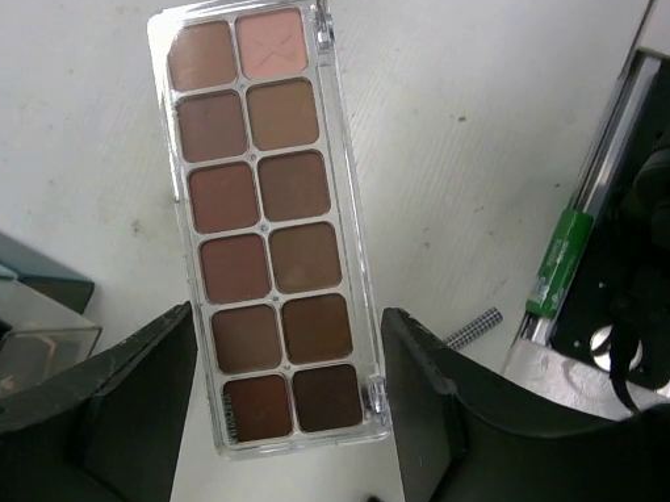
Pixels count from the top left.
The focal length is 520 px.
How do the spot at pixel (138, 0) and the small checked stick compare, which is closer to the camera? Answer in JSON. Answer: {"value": "small checked stick"}
